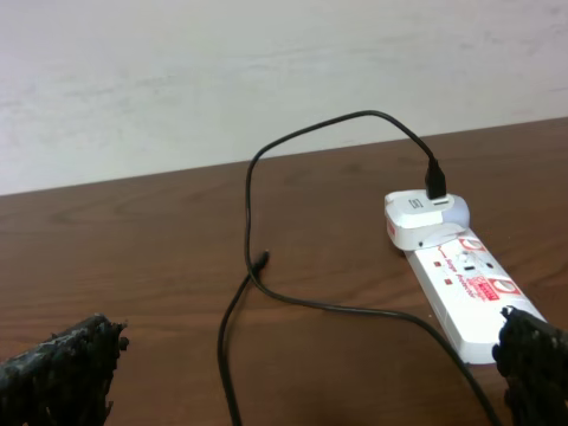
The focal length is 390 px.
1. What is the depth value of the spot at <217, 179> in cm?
57.2 cm
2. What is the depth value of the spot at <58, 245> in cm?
48.4 cm
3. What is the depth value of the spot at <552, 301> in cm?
28.7 cm
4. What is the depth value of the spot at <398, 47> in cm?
52.5 cm
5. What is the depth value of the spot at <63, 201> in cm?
59.6 cm
